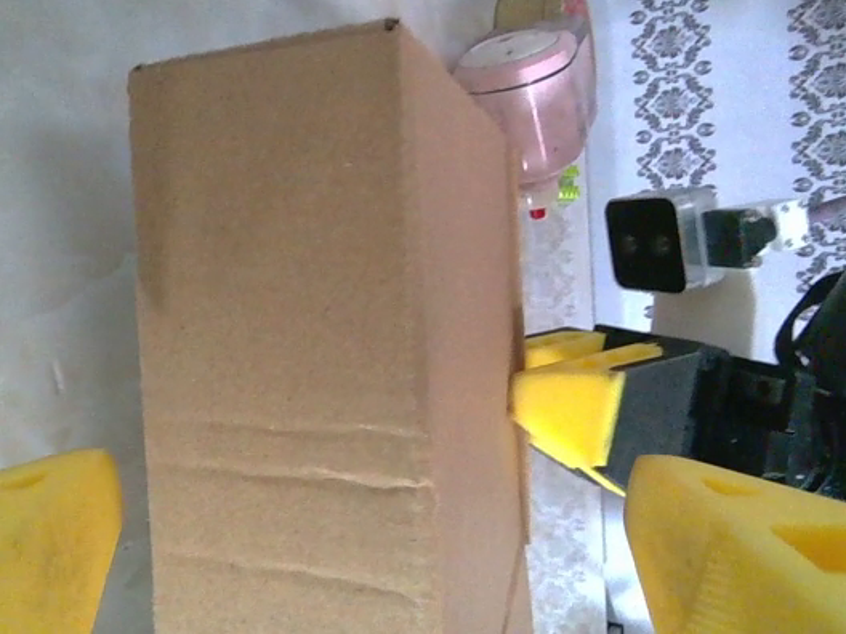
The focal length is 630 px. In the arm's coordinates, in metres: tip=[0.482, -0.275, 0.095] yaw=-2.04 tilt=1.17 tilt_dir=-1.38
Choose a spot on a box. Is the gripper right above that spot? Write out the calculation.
Box: at (321, 298)
Spot straight below the gripper: (257, 470)
Offset right in the image ≈ -0.001 m
Offset up in the image ≈ 0.028 m
Image right, in the arm's axes = (cos(yaw), sin(yaw)) = (cos(-2.04), sin(-2.04)) = (-0.452, -0.892)
Image up, in the arm's axes = (-sin(yaw), cos(yaw)) = (0.892, -0.452)
Move = offset right · image right + offset up · image up = -0.001 · (-0.452, -0.892) + 0.028 · (0.892, -0.452) = (0.025, -0.012) m
Target = tip + move = (0.482, -0.275) + (0.025, -0.012) = (0.507, -0.287) m
Length of the move = √(0.025² + (-0.012)²) = 0.028 m
Lined up (within 0.02 m)? 0.028 ≥ 0.02, so no
